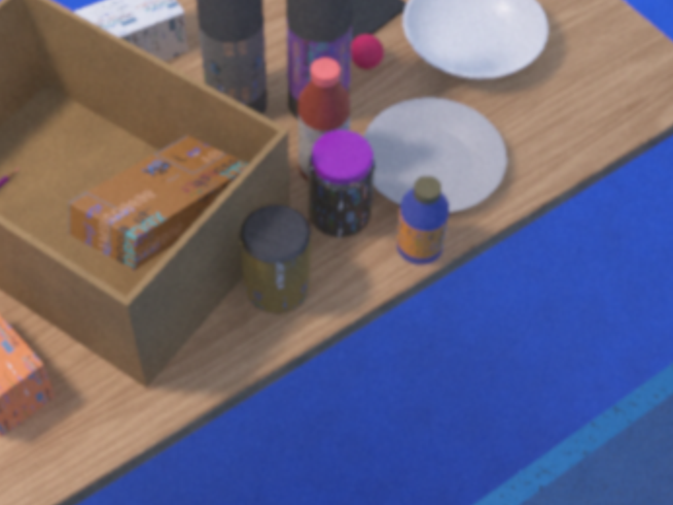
How much farther into the scene does the plate @ <436, 150> lie than the box @ <152, 201>? By about 0.8 feet.
the point at <364, 33> further from lens than the bottle @ <318, 10> yes
Going by depth from the camera, is the point at <129, 226> the nearer one relative to the point at <518, 84>? yes
Tell me the distance from the viewpoint to the can @ <277, 259>. Maybe 4.0 feet.
What is the range offset of the point at <34, 138> behind the point at <290, 249>? It's 0.7 feet deeper.
Report the point-to-point distance between the box @ <152, 201> and the bottle @ <318, 10>. About 0.9 feet.
How far from the plate @ <436, 150> is the can @ <277, 259>? I get 1.0 feet.
Tell me how far into the scene the point at <129, 92> sits, measured from the camera. Looks like 4.5 feet.
